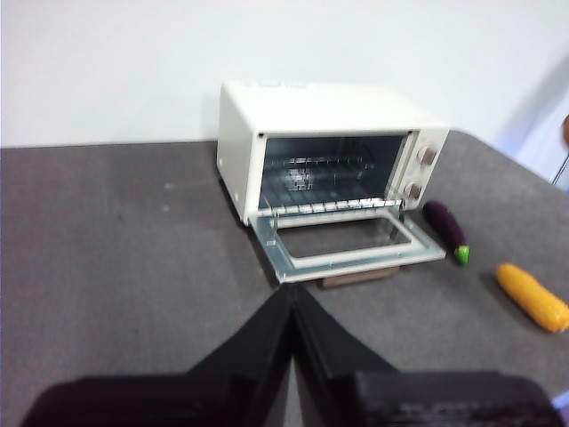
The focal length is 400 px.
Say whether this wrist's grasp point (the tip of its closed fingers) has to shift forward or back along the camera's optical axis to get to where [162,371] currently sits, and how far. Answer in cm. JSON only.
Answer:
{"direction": "forward", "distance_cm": 34.7}

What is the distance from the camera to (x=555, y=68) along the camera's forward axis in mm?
1316

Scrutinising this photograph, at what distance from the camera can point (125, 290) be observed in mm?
557

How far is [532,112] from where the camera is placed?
140.8 cm

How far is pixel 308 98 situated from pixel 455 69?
2.141 ft

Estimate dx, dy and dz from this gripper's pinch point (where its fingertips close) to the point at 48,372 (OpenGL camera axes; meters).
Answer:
(-0.269, -0.146, -0.324)

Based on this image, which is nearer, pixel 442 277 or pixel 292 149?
pixel 442 277

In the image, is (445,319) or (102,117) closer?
(445,319)

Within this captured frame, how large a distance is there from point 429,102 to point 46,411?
1263 millimetres

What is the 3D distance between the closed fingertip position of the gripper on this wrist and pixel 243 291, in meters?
0.479

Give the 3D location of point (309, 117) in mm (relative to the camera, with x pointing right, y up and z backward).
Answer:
(29, 152, -636)

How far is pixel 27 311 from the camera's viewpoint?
504 millimetres

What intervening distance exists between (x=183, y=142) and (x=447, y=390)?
3.055ft

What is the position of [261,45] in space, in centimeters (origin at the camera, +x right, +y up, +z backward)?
(-6.4, 36.7, -88.3)

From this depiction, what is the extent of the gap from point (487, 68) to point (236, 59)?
2.525 feet

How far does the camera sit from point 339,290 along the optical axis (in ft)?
2.034

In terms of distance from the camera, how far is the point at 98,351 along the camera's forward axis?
477 millimetres

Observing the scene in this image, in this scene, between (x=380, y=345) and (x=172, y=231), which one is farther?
(x=172, y=231)

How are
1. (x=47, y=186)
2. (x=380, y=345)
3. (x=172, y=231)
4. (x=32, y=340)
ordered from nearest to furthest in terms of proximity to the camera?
(x=32, y=340)
(x=380, y=345)
(x=172, y=231)
(x=47, y=186)

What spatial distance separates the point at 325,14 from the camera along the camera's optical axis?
0.901 m

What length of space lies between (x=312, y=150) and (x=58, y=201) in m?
0.484

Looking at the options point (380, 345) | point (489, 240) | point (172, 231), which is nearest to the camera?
point (380, 345)

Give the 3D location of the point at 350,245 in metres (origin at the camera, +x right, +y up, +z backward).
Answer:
(0.105, -0.055, -0.713)

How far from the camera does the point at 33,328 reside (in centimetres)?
48.7

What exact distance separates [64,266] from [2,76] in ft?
1.340

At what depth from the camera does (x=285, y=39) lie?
896 millimetres

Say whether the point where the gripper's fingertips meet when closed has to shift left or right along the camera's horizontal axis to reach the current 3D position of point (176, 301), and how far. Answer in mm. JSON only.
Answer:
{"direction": "left", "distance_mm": 158}
